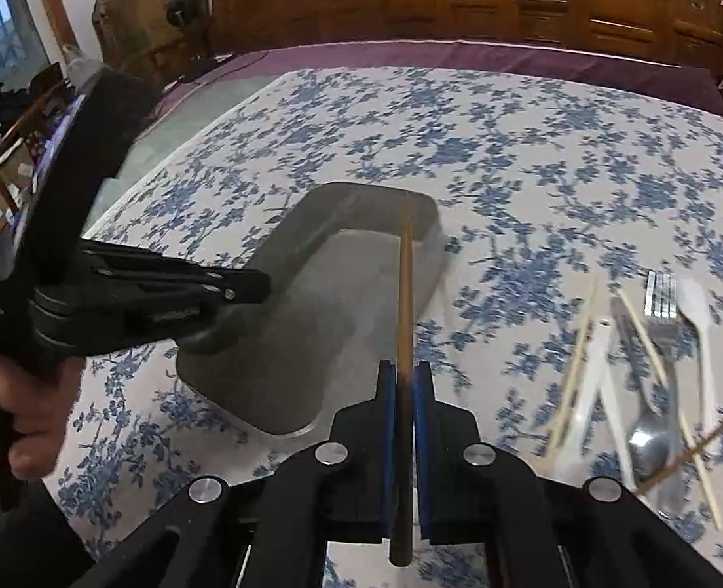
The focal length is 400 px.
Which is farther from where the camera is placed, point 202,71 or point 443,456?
point 202,71

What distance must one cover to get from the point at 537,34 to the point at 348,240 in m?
1.068

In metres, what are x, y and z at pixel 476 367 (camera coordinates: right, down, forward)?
(0.076, 0.050, 0.259)

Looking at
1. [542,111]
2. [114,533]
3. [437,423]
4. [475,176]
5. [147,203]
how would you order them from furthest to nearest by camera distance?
1. [147,203]
2. [542,111]
3. [475,176]
4. [114,533]
5. [437,423]

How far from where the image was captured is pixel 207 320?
0.548 ft

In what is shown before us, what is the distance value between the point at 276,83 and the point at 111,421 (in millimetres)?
702

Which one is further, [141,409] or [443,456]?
[141,409]

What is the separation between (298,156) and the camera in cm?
50.1

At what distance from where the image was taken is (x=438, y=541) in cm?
6.9

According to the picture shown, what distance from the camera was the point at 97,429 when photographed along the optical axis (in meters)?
0.291

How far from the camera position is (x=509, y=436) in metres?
0.222

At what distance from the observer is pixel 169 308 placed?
0.482ft

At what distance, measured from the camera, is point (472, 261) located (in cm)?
31.9

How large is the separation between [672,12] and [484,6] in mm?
595

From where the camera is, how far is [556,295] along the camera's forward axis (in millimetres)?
279

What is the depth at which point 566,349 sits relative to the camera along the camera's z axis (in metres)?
0.249

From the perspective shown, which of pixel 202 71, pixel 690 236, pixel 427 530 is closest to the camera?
pixel 427 530

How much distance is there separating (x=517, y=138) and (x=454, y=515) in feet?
1.488

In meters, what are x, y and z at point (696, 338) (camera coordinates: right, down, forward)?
(0.244, 0.037, 0.220)

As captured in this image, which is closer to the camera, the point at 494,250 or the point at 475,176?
the point at 494,250

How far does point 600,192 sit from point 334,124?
372mm

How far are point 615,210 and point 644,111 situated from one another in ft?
0.866

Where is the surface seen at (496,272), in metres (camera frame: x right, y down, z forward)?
(0.106, -0.017, 0.307)
